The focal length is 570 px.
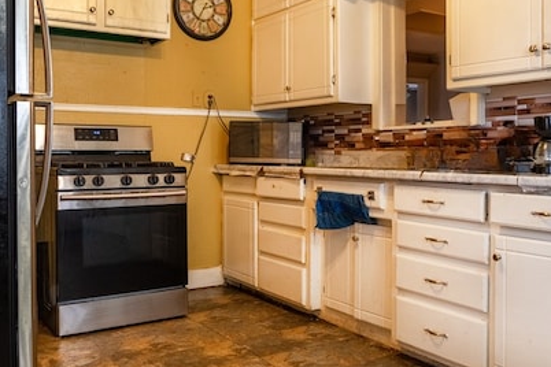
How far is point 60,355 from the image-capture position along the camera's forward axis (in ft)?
9.51

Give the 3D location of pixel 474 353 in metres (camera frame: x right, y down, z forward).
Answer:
(0.82, 0.70, 2.34)

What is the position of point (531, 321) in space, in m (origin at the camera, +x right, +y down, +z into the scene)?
(0.95, 0.51, 2.12)

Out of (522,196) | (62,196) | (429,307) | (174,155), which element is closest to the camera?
(522,196)

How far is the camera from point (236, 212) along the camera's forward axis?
4102 mm

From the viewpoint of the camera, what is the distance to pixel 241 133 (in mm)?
4068

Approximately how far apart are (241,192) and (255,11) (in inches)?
55.7

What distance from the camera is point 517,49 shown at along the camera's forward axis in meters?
2.48

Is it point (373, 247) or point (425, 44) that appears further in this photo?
point (425, 44)

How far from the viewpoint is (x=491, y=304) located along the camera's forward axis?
228 cm

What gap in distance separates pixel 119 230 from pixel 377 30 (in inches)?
78.9

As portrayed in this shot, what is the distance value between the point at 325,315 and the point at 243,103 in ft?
6.07

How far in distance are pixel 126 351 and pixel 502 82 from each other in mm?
2250

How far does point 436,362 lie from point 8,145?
1.97 m

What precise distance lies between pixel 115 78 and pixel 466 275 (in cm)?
267

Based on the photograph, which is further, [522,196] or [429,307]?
[429,307]

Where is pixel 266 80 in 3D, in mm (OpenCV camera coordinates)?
(-65, -771, 4245)

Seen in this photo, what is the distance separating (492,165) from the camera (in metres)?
2.93

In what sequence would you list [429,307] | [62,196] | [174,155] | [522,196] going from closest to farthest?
[522,196] → [429,307] → [62,196] → [174,155]

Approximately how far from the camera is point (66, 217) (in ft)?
10.3

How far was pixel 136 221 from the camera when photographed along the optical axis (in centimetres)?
335

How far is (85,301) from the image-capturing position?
322 cm

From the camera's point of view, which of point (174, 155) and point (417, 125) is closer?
point (417, 125)
